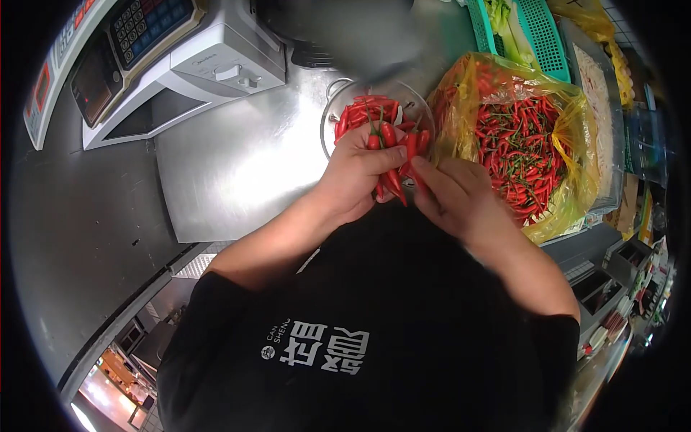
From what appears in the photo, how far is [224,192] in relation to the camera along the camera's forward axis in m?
0.47

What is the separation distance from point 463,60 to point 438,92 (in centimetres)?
8.0

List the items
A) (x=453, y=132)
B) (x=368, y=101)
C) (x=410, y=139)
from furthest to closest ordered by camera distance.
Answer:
1. (x=368, y=101)
2. (x=453, y=132)
3. (x=410, y=139)

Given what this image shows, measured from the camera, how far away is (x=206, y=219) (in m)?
0.49

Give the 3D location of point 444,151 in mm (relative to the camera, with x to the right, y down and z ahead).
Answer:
(143, -90, 290)

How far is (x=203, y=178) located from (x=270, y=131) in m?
0.21

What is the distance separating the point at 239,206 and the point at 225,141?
15.7cm

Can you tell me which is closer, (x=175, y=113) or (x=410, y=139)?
(x=410, y=139)

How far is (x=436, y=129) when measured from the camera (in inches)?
12.10

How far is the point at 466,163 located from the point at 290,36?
26.3 cm

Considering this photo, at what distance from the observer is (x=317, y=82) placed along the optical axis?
383 mm

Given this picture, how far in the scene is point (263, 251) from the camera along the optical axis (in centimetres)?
25.6

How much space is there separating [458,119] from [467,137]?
0.03 metres

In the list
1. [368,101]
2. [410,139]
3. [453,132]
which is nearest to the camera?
[410,139]

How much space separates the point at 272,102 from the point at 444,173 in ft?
1.25

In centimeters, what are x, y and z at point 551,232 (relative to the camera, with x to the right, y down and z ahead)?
(44.8, 4.1, 32.2)

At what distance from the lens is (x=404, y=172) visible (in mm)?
228

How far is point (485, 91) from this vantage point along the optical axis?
10.68 inches

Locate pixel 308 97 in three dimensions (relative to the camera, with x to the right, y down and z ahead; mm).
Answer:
(-76, -233, 393)

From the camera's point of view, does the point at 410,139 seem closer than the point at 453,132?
Yes

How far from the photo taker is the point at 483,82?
0.874 feet

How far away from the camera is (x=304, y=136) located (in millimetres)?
418
